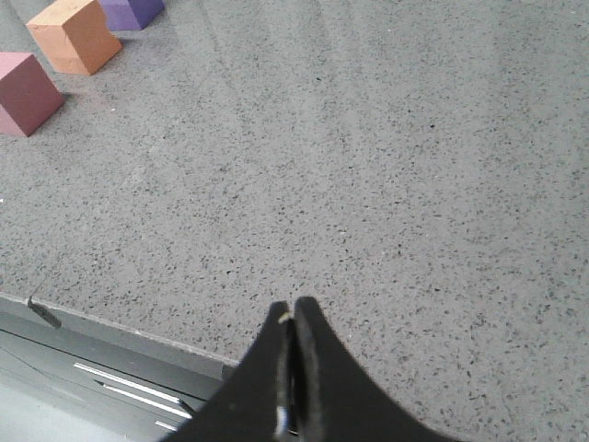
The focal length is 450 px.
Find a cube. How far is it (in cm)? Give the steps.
Pixel: (29, 96)
Opposite edges: (32, 53), (32, 133)
Size in the image = 133 − 53 = 80 px
Physical size ≈ 7.8 cm
Distance from the camera = focal length × physical size ÷ size in the image = 450 × 7.8 ÷ 80 = 43.9 cm
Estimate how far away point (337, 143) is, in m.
0.363
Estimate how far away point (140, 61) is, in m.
0.527
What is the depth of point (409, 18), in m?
0.466
